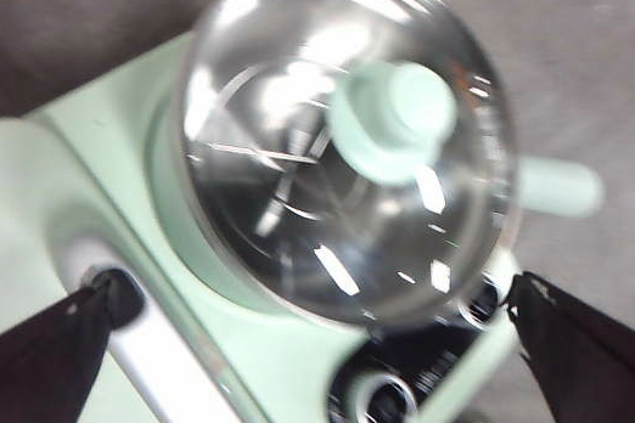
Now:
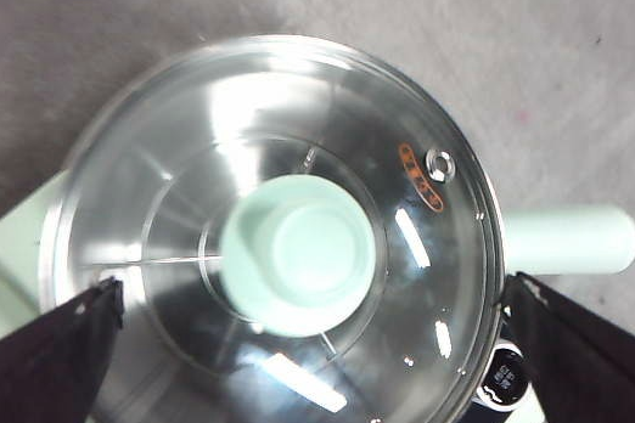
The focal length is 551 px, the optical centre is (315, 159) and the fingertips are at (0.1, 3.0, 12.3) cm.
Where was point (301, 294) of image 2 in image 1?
[415, 130]
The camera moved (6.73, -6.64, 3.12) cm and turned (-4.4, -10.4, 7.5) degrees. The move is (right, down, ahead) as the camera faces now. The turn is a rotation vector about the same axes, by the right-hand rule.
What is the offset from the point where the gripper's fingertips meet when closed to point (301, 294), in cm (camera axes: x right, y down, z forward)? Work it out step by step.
In image 1: (415, 130)
Lens distortion: small
Without the rotation = (415, 130) rotated by (4.4, 10.4, -7.5) degrees = (516, 64)
Disparity in y = 64 - 294 = -230 px
Pixels from centre = 64 - 159 = -95 px
Depth = (focal length * move down - pixels from centre * move ahead) / disparity = (551 * (-6.64) - (-95) * 3.12) / (-230) = (-3658.64 - (-296.4)) / (-230) = -3362.24 / (-230) = 14.6 cm
Right of the camera = (x - centre x) * depth / focal length = (301 - 315) * 14.6 / 551 = -0.4 cm
Down from the camera = (y - centre y) * depth / focal length = (294 - 159) * 14.6 / 551 = 3.6 cm
From the fingertips = (right, down, depth) - fingertips = (-0.4, 3.6, 14.6) - (0.1, 3.0, 12.3) = (-0.5, 0.6, 2.3) cm
Between the fingers? no
